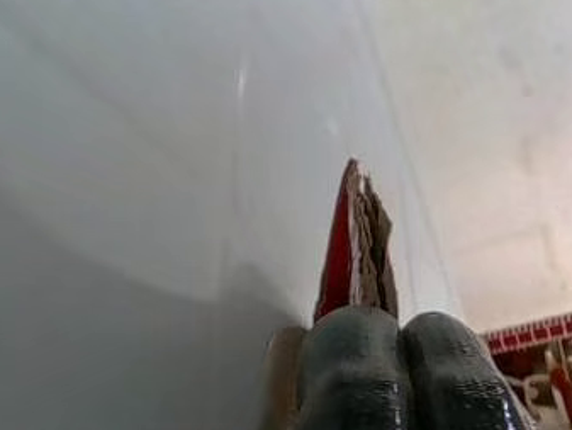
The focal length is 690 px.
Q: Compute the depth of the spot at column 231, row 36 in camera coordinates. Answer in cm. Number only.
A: 25.4
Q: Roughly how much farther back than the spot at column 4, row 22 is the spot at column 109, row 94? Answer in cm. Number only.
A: 2.5
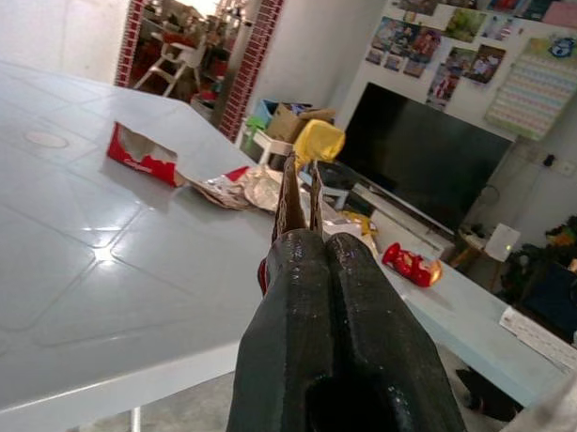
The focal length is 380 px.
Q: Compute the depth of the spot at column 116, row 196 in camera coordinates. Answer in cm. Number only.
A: 46.8
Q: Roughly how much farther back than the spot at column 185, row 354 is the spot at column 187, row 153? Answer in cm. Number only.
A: 41.8
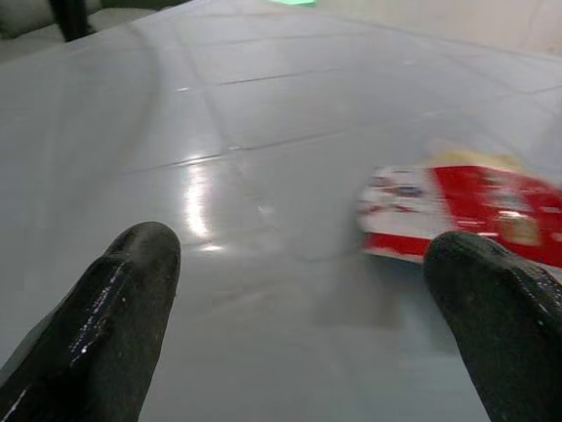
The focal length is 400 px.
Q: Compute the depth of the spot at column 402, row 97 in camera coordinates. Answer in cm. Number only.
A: 37.3
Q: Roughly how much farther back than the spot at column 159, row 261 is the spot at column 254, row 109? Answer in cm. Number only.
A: 23.3
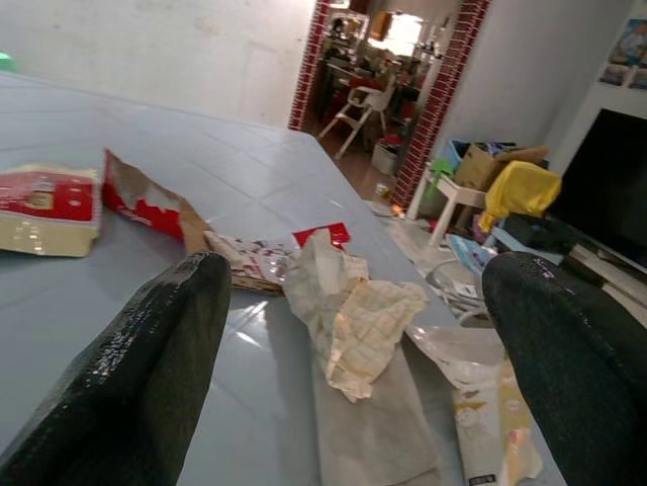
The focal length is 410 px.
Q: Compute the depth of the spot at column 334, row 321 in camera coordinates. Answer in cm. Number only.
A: 24.8
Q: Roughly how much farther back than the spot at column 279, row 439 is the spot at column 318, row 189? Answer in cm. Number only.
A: 38.2
